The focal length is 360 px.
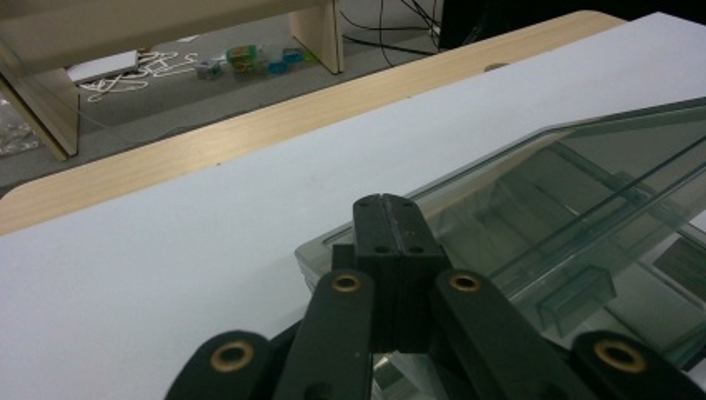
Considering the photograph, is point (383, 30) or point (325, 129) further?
point (383, 30)

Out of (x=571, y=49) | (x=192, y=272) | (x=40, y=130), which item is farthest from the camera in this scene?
(x=40, y=130)

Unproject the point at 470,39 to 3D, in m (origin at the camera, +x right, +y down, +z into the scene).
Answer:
(0.449, -0.615, 1.373)

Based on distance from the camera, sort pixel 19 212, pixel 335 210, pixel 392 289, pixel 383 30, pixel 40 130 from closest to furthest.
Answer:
pixel 392 289, pixel 335 210, pixel 19 212, pixel 40 130, pixel 383 30

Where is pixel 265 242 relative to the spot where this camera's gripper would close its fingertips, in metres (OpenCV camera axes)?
(-0.072, 0.023, 0.145)

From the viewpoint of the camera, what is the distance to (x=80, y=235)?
0.889 feet

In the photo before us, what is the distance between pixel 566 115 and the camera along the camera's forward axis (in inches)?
13.71

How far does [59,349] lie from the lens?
0.692 feet

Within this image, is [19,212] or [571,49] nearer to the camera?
[19,212]

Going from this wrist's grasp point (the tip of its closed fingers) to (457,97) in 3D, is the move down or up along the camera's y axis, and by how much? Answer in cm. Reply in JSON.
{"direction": "up", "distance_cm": 11.5}

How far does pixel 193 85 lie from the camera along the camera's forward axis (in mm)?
1712

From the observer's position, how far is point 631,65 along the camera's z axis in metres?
0.408

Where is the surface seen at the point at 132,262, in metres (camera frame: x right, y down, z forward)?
(-0.155, 0.044, 0.252)

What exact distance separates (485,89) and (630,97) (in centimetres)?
14.3

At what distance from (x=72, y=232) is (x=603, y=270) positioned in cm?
34.5

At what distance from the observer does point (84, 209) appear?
11.44 inches

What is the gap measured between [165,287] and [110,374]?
0.056 meters

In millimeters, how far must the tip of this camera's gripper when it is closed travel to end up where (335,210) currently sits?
164

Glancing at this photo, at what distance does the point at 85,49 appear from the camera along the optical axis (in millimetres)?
1204

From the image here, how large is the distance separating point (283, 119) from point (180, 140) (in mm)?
111

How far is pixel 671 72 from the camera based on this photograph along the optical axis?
39.3 centimetres

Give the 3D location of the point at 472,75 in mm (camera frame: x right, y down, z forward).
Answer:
(146, -152, 440)

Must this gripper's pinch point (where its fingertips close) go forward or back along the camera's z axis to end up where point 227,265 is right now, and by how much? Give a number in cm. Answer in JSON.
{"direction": "forward", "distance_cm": 13.3}

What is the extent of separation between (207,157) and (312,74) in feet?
4.887

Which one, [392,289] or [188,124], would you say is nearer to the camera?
[392,289]

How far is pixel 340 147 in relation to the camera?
12.92 inches

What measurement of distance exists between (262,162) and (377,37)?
1.837 metres
